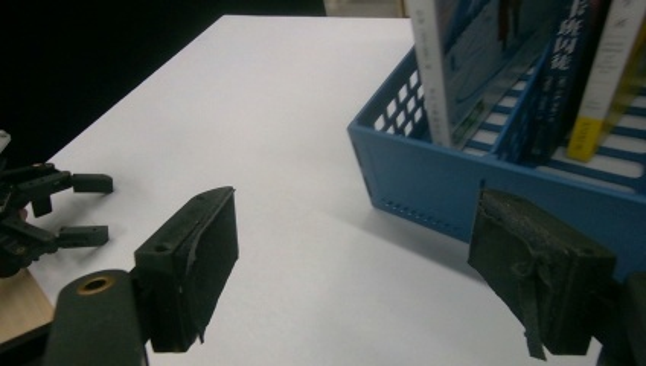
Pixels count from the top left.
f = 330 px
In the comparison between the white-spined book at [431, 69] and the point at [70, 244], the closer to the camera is the white-spined book at [431, 69].
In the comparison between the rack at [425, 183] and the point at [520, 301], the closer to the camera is the point at [520, 301].
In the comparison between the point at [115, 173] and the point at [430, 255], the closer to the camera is the point at [430, 255].
